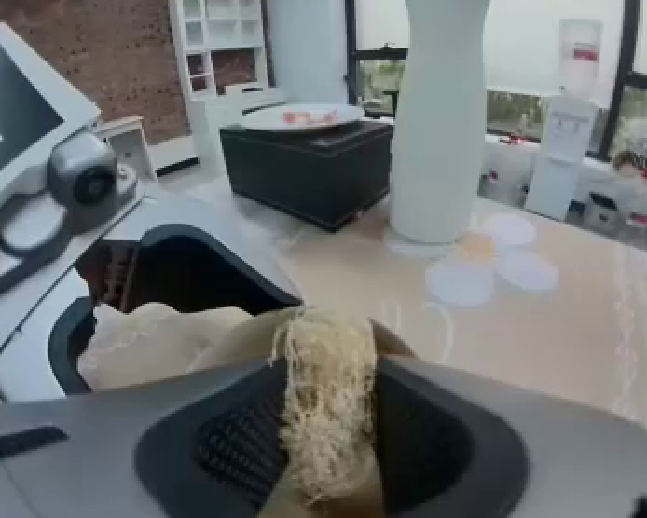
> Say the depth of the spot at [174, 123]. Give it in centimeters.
259.2 centimeters
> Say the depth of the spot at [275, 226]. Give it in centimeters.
31.2 centimeters
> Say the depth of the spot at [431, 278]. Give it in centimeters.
22.9 centimeters
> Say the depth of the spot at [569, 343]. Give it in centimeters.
16.1 centimeters
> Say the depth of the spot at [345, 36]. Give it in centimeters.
246.7 centimeters
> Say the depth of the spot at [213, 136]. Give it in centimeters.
246.1 centimeters
